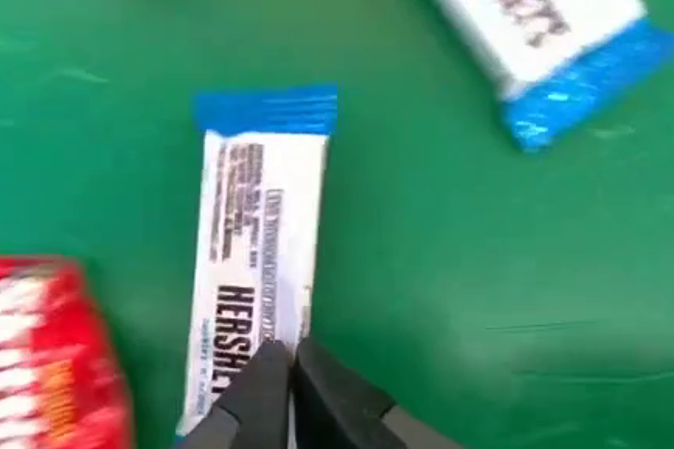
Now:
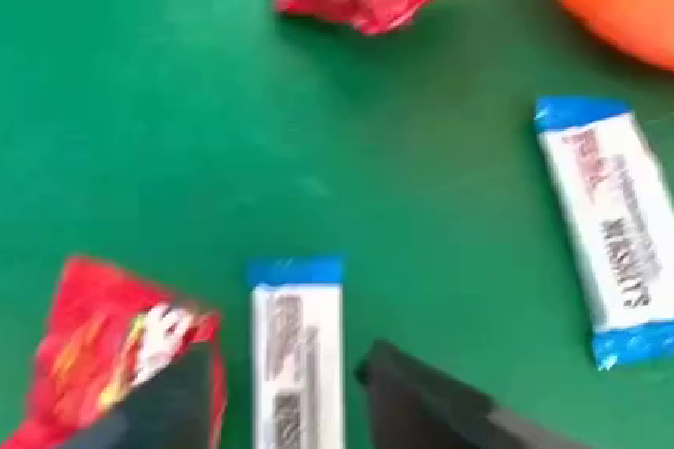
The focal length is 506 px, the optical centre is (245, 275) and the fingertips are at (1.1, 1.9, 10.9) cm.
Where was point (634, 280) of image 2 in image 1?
[531, 4]
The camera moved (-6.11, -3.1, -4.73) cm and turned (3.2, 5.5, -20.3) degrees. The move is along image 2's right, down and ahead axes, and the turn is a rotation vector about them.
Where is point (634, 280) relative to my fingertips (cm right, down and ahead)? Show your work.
In image 1: (531, 4)
Lens distortion: small
Without the rotation = (531, 4) rotated by (-3.2, -5.5, 20.3) degrees = (530, 150)
Parallax in y = 150 - 280 = -130 px
Pixels from centre = 150 - 275 = -125 px
Depth = (focal length × move down - pixels from centre × move ahead) / parallax = (506 × (-3.1) - (-125) × (-4.73)) / (-130) = (-1568.6 - 591.25) / (-130) = -2159.85 / (-130) = 16.6 cm
Right of the camera = (x - centre x) × depth / focal length = (634 - 245) × 16.6 / 506 = 12.8 cm
Down from the camera = (y - centre y) × depth / focal length = (280 - 275) × 16.6 / 506 = 0.2 cm
Offset = (right, down, depth) - fingertips = (12.8, 0.2, 16.6) - (1.1, 1.9, 10.9) = (11.7, -1.7, 5.7) cm
Between the fingers? no
